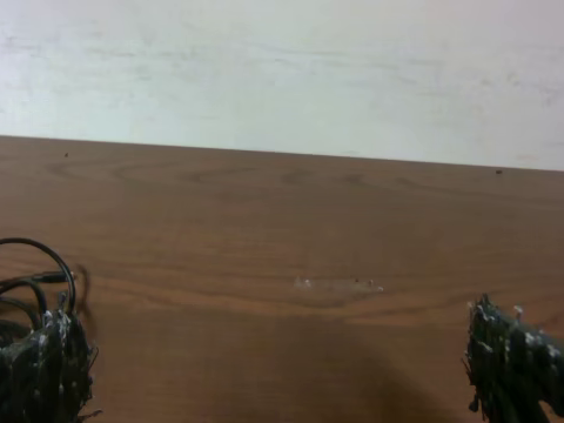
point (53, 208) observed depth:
44 centimeters
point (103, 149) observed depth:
59 centimeters
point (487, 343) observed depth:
9 centimeters
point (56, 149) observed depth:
58 centimeters
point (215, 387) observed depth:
26 centimeters
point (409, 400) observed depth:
26 centimeters
